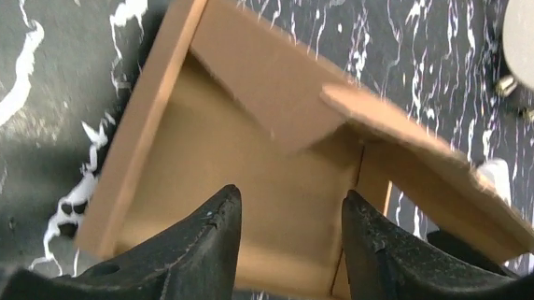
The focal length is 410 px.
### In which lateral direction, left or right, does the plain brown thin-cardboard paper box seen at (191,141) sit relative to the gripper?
left

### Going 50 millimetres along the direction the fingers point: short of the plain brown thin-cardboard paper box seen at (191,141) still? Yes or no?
Yes

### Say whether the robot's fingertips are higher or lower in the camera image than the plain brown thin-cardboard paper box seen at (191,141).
Lower

